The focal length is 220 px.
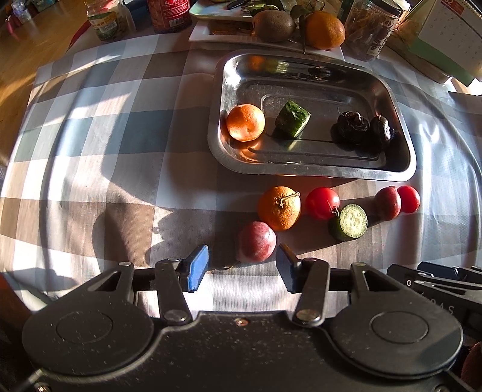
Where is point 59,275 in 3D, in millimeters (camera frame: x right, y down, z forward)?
(-225, 97, 194)

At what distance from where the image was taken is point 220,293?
20.4 cm

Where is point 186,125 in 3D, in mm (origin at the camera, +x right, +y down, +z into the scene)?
(-68, -85, 254)

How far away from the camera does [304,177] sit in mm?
241

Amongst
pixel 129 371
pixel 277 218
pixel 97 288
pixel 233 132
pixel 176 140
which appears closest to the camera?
pixel 129 371

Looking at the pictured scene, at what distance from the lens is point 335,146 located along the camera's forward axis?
0.255 m

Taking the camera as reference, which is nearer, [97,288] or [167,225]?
[97,288]

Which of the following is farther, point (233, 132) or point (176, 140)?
point (176, 140)

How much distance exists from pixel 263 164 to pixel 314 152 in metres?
0.081

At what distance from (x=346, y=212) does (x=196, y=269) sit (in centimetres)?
15.7

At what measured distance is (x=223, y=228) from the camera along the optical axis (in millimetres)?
221

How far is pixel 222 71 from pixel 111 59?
0.232 meters

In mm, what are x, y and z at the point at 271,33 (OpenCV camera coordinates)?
(40, -230, 254)

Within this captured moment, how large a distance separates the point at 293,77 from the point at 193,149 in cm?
17.4

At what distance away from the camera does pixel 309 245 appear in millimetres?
221

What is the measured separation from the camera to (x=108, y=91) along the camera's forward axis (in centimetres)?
27.1

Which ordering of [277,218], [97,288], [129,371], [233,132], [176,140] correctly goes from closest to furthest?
[129,371] → [97,288] → [277,218] → [233,132] → [176,140]

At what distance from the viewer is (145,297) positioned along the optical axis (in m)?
0.194

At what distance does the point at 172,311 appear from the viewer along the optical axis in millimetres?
62

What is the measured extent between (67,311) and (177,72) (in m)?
0.320

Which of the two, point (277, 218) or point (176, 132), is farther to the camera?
point (176, 132)

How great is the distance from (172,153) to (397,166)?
27.5cm

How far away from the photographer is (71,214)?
8.52 inches
